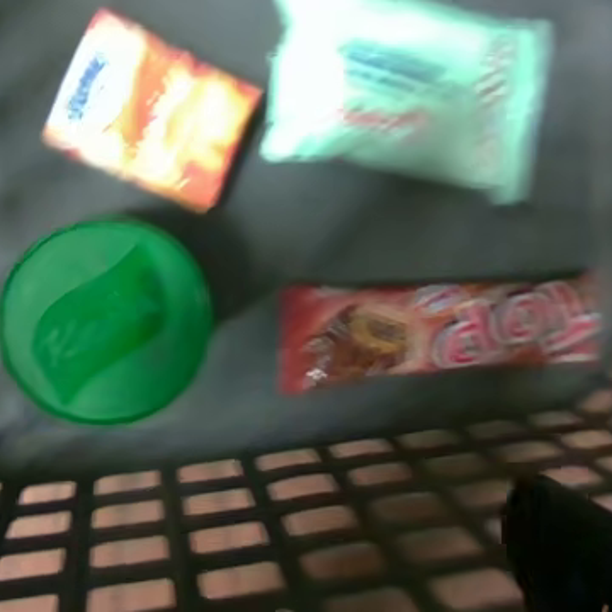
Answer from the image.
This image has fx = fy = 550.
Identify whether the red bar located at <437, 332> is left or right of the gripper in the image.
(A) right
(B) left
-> (A) right
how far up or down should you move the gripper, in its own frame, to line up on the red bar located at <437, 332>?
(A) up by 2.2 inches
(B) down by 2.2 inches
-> (B) down by 2.2 inches
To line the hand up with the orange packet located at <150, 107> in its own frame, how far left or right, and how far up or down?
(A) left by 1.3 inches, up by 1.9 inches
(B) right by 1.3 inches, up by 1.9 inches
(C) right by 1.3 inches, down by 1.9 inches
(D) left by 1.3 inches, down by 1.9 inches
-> (A) left by 1.3 inches, up by 1.9 inches
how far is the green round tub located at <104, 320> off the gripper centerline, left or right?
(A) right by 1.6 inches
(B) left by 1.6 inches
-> (B) left by 1.6 inches
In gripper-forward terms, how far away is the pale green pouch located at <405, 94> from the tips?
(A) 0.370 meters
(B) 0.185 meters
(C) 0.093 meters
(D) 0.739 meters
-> (B) 0.185 meters
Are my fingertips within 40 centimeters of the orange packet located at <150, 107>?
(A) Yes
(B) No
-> (A) Yes
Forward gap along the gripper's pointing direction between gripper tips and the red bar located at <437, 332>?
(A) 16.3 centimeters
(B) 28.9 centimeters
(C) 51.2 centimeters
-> (A) 16.3 centimeters
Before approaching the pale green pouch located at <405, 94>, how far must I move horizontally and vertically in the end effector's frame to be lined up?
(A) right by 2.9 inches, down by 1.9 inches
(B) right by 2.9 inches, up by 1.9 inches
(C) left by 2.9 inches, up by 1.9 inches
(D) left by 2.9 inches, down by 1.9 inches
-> (B) right by 2.9 inches, up by 1.9 inches
